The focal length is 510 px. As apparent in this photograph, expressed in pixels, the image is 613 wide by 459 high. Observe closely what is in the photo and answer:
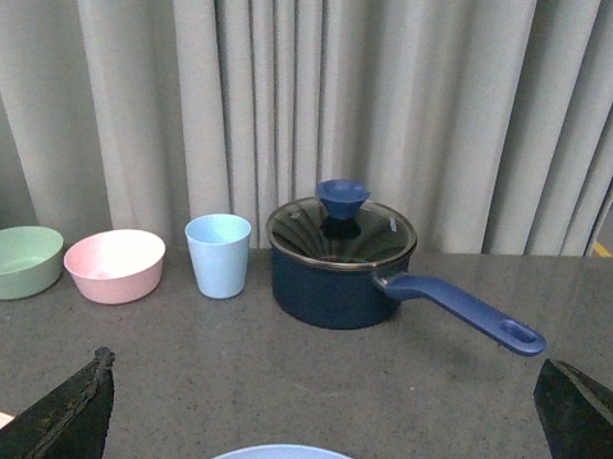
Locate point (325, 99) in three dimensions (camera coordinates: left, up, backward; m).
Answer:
(-0.023, 0.158, -0.632)

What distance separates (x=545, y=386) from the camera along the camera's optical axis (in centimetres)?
9.8

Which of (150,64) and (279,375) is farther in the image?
(150,64)

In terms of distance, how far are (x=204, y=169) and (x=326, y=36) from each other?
0.216 meters

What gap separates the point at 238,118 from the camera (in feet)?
2.053

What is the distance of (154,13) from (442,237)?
0.481m

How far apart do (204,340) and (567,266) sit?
0.511 meters

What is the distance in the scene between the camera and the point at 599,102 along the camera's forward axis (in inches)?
24.42

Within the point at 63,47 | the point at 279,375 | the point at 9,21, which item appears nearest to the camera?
the point at 279,375

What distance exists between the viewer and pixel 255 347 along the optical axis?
0.529 metres

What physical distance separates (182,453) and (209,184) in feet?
1.157

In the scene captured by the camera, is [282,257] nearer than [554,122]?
Yes

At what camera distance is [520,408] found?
466mm

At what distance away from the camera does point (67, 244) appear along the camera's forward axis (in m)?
0.692

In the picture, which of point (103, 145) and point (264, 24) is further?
point (103, 145)

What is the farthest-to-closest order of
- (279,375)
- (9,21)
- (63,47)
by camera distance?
(63,47) → (9,21) → (279,375)

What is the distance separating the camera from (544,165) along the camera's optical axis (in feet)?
2.202

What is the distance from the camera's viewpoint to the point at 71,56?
604 mm

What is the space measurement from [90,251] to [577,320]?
59.7cm

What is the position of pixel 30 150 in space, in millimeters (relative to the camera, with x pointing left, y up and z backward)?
(343, 99, -619)

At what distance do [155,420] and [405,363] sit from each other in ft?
0.816

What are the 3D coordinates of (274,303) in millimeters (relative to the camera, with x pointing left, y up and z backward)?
(38, -88, -600)

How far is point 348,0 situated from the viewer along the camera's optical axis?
1.898 ft
